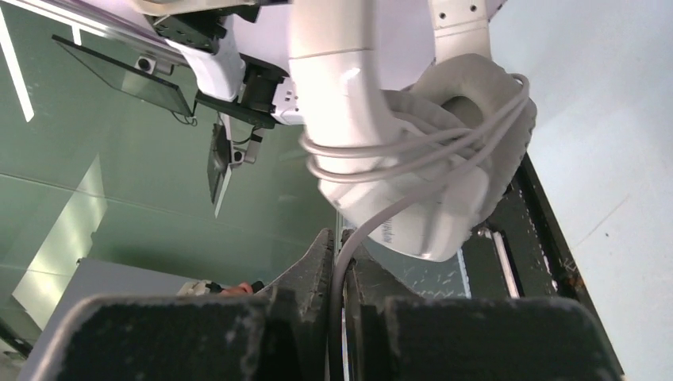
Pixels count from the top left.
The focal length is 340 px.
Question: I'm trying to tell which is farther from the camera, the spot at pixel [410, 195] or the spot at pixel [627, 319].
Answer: The spot at pixel [627, 319].

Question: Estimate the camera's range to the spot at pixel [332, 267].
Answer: 9.6 centimetres.

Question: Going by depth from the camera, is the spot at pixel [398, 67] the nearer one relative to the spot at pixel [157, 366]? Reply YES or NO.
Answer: NO.

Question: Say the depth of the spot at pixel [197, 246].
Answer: 176.7 centimetres.

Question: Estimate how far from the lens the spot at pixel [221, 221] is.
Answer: 166.8 centimetres.

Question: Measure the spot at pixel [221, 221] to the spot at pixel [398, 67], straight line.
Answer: 122.1 centimetres.

